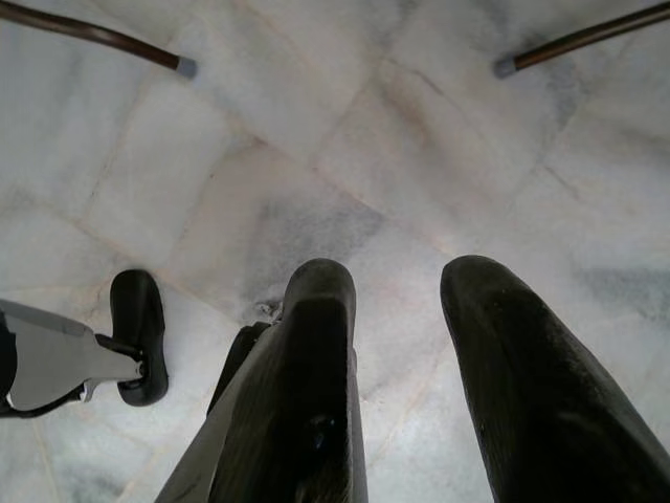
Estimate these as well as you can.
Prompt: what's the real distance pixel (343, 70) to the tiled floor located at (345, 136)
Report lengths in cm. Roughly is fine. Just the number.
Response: 10

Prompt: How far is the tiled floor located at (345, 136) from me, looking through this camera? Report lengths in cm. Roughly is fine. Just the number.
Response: 62

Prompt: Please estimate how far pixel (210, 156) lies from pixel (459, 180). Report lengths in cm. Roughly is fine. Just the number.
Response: 37

